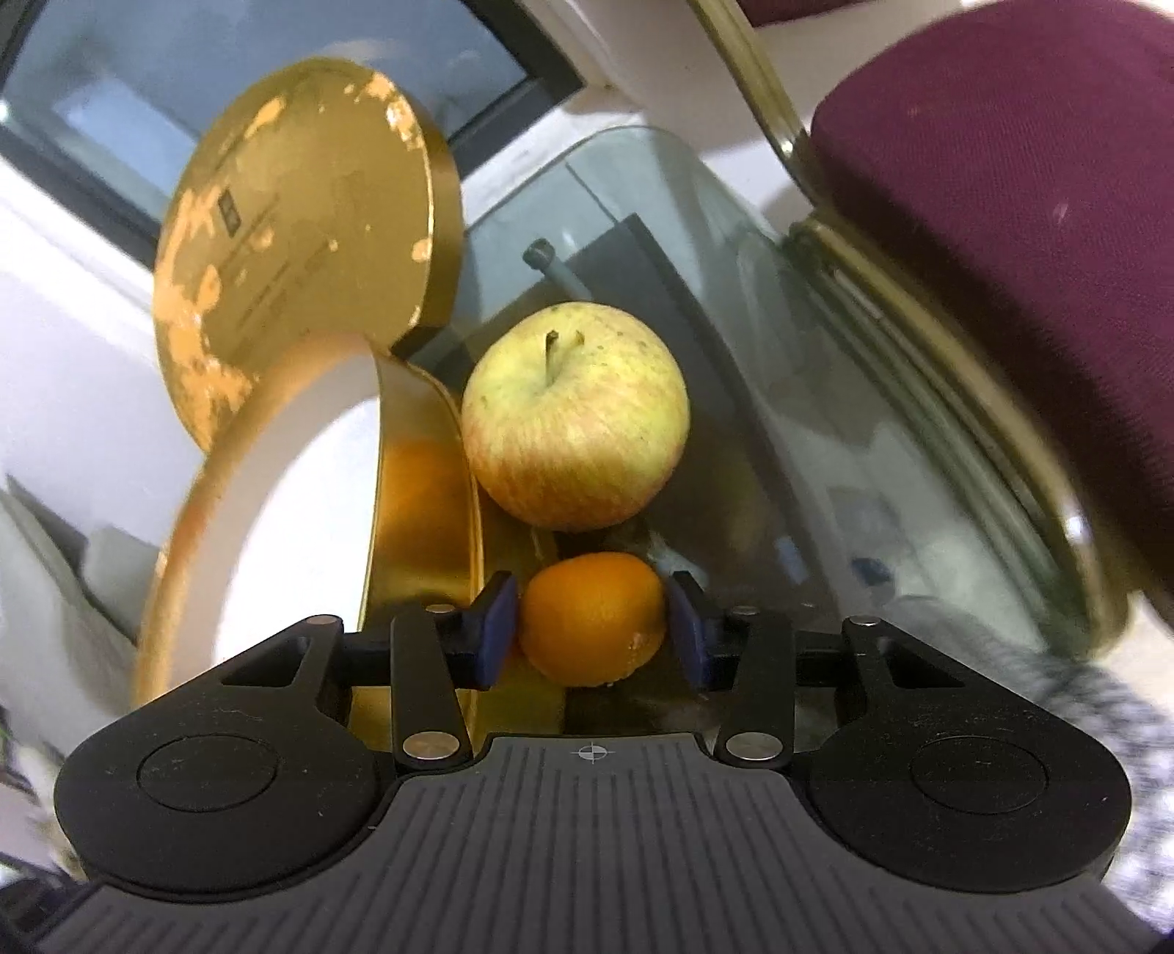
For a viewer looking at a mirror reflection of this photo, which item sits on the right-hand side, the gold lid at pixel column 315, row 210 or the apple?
The gold lid
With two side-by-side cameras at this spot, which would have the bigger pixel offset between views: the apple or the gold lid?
The apple
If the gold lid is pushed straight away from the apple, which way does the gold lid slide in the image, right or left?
Left
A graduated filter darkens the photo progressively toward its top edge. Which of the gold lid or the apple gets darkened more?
The gold lid
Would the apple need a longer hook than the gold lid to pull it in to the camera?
No
